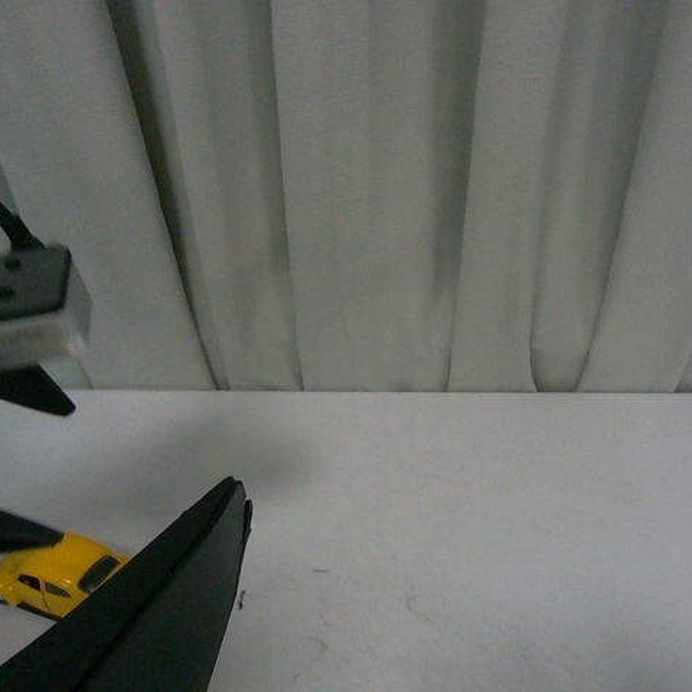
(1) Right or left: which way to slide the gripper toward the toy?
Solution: Left.
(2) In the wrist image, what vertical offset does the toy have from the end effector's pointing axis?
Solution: Down by 22.8 centimeters.
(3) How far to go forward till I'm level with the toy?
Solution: 15.8 centimeters.
